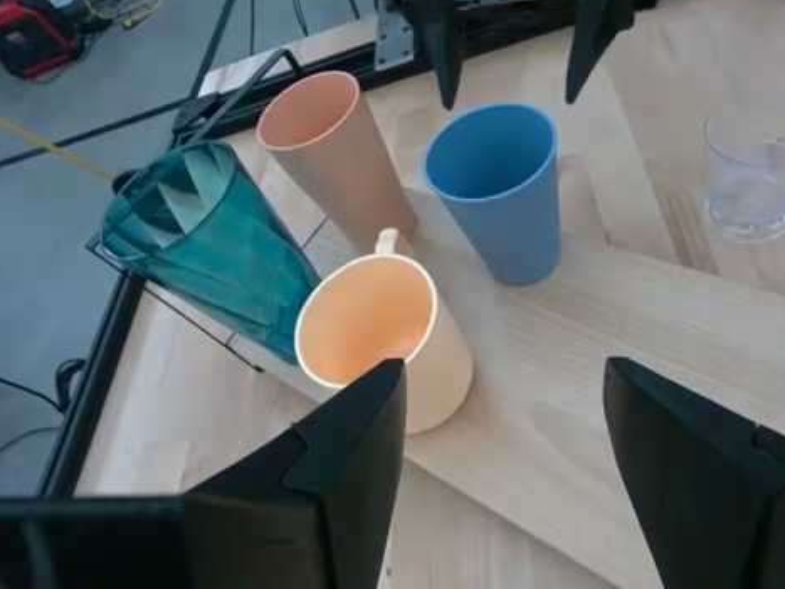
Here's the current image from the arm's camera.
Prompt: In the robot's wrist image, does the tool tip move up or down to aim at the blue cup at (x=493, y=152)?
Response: Up.

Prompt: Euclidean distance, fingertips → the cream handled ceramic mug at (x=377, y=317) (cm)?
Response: 24.2cm.

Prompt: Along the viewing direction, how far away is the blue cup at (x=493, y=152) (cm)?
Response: 35.3cm.

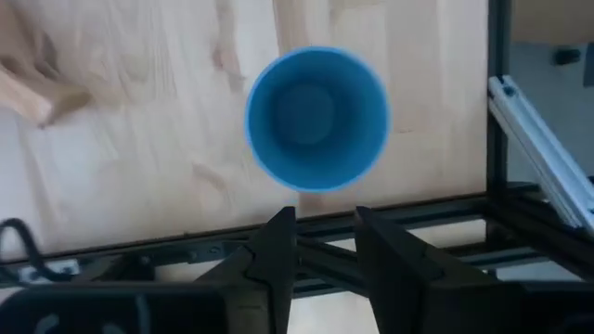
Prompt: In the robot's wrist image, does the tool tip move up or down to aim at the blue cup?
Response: Up.

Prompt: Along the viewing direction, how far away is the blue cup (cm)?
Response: 26.2cm.

